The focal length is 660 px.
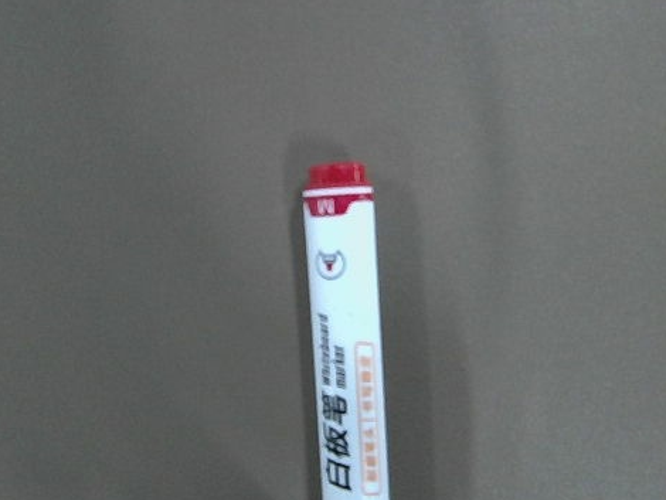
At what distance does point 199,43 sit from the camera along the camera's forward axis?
152 mm

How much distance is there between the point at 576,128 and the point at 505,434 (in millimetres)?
74

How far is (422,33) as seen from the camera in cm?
15.1

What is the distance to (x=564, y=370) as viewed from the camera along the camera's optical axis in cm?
15.5

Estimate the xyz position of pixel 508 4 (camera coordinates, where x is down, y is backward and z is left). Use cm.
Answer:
(-5.7, -15.1, -4.0)

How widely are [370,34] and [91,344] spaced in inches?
3.84

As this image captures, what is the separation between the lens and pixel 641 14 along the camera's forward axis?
5.94 inches

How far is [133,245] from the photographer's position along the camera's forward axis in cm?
15.4

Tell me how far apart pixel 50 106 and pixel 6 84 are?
11 millimetres

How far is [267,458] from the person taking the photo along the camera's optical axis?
0.16 meters

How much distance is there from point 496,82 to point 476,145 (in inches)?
0.59

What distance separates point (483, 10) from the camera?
0.495ft

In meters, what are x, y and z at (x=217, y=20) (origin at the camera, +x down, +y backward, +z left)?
(-0.053, -0.151, 0.027)

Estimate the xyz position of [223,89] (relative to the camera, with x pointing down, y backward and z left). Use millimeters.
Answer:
(-37, -152, 25)

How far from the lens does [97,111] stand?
0.500ft

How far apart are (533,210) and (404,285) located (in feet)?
0.11

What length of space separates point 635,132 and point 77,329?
0.14m

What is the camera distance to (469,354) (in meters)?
0.15
